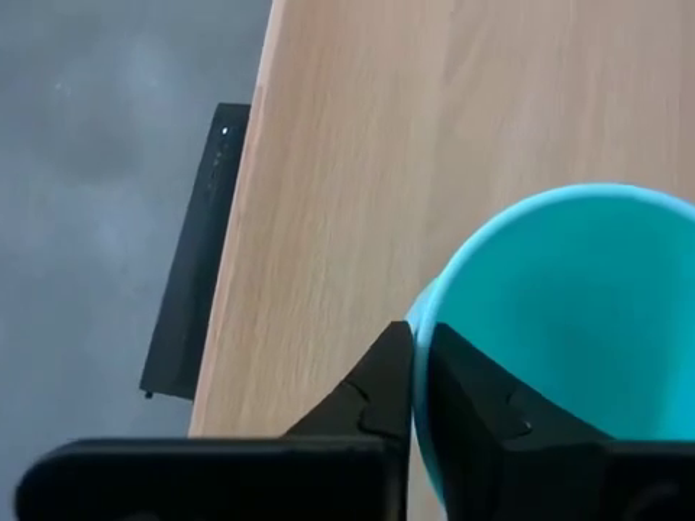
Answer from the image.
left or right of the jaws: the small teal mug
right
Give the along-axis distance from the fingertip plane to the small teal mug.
0.019 m
